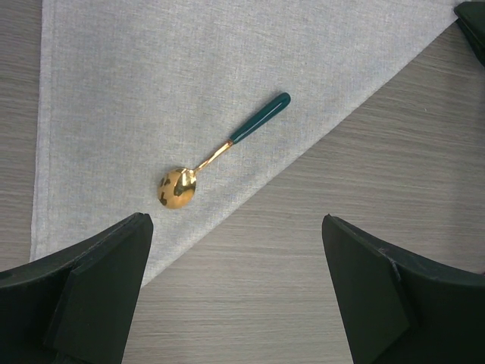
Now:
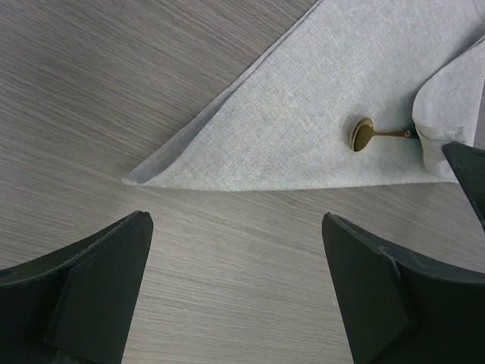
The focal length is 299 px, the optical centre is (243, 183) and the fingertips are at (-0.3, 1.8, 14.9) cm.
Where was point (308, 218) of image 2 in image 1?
[309, 225]
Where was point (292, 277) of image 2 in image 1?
[308, 280]
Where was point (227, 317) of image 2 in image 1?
[258, 324]
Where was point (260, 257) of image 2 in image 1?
[273, 270]
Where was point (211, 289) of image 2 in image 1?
[236, 305]
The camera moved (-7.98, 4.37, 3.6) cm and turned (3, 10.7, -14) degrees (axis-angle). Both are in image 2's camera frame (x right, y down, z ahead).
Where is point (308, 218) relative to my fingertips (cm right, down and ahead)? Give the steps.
Same point in image 1: (309, 225)
Lens distortion: small
With the camera's turn undone = (309, 225) rotated by (-3, -10.7, 14) degrees = (239, 248)
Shift in x = 239 - 308 = -69 px
Pixels from centre = 239 - 243 = -4 px
Depth = (focal length * move right - pixels from centre * move ahead) / shift = (299 * (-7.98) - (-4) * 3.6) / (-69) = (-2386.02 - (-14.4)) / (-69) = -2371.62 / (-69) = 34.4 cm
Right of the camera = (x - centre x) * depth / focal length = (308 - 243) * 34.4 / 299 = 7.5 cm
Down from the camera = (y - centre y) * depth / focal length = (218 - 183) * 34.4 / 299 = 4.0 cm
From the fingertips = (right, down, depth) - fingertips = (7.5, 4.0, 34.4) - (-0.3, 1.8, 14.9) = (7.8, 2.2, 19.5) cm
Is that point where the fingertips would close? no
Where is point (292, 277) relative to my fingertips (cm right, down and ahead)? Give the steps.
Same point in image 1: (308, 280)
Lens distortion: small
With the camera's turn undone = (308, 280) rotated by (-3, -10.7, 14) degrees = (225, 302)
Shift in x = 225 - 292 = -67 px
Pixels from centre = 225 - 243 = -18 px
Depth = (focal length * move right - pixels from centre * move ahead) / shift = (299 * (-7.98) - (-18) * 3.6) / (-67) = (-2386.02 - (-64.8)) / (-67) = -2321.22 / (-67) = 34.6 cm
Right of the camera = (x - centre x) * depth / focal length = (292 - 243) * 34.6 / 299 = 5.7 cm
Down from the camera = (y - centre y) * depth / focal length = (277 - 183) * 34.6 / 299 = 10.9 cm
From the fingertips = (right, down, depth) - fingertips = (5.7, 10.9, 34.6) - (-0.3, 1.8, 14.9) = (6.0, 9.1, 19.7) cm
Is that point where the fingertips would close? no
